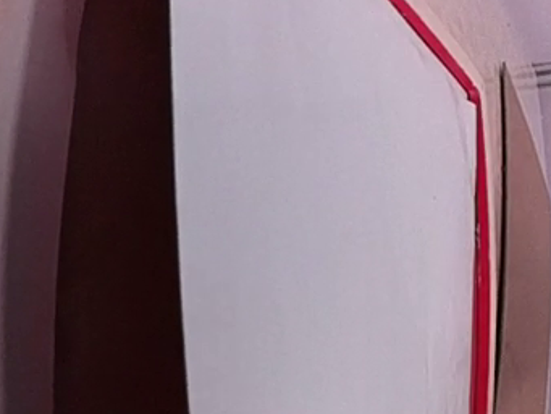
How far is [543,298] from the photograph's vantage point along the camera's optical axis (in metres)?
0.61

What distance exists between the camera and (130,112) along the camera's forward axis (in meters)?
0.13

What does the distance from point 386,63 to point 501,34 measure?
1.363 feet

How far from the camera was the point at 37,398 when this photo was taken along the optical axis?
0.331 ft

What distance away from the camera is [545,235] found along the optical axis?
66.0cm

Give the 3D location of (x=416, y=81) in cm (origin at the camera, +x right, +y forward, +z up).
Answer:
(6.6, 26.0, 5.9)

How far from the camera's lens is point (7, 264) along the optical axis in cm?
10.0

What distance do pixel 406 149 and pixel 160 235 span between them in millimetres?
132

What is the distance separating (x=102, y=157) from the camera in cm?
12.1

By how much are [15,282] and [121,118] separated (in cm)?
4.5

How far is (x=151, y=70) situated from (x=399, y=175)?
0.387 ft

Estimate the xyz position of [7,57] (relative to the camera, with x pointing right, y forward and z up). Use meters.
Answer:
(-0.053, 0.104, 0.031)

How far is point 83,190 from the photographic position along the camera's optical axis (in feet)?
0.38

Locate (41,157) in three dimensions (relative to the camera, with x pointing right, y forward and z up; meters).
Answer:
(-0.047, 0.109, 0.011)

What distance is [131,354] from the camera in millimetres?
120

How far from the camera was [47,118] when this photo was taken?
11.1 cm

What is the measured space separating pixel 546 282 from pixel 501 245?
0.851 feet

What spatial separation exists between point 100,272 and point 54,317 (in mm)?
15
